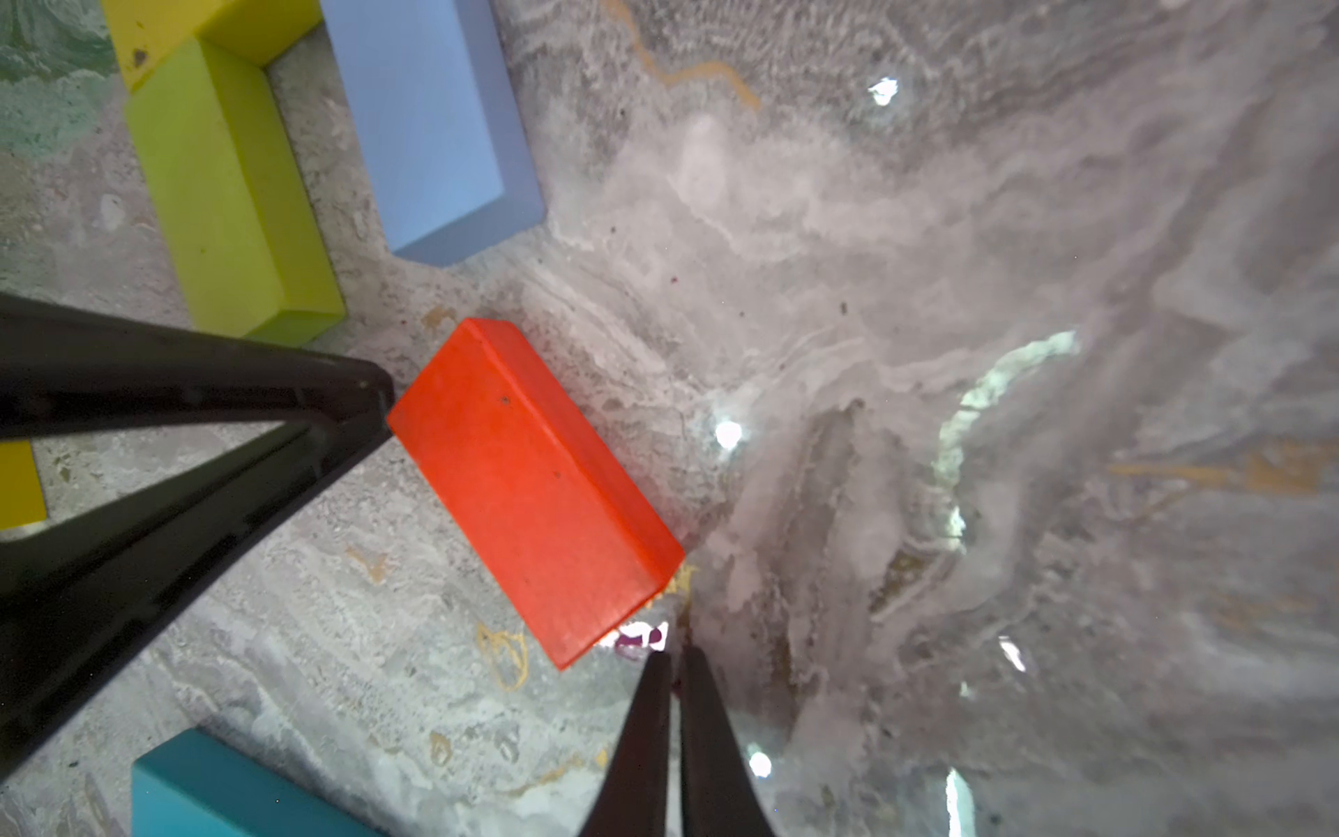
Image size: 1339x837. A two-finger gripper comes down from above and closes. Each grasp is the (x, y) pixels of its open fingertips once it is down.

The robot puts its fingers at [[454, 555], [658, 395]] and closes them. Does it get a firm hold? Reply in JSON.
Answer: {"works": true}

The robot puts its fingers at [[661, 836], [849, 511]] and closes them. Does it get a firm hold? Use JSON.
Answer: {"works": false, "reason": "misses"}

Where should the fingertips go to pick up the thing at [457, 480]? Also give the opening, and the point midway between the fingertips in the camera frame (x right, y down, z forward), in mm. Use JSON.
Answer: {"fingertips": [[471, 555], [632, 395]], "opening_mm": 53, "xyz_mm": [-26, 14, 100]}

